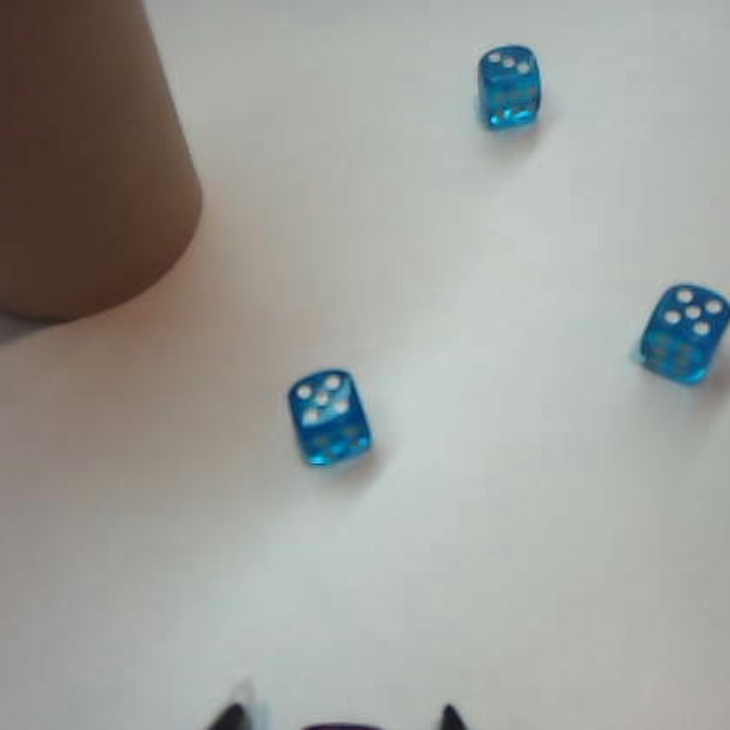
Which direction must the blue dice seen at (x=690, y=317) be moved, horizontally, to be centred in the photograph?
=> left
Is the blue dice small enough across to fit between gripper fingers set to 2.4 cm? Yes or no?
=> yes
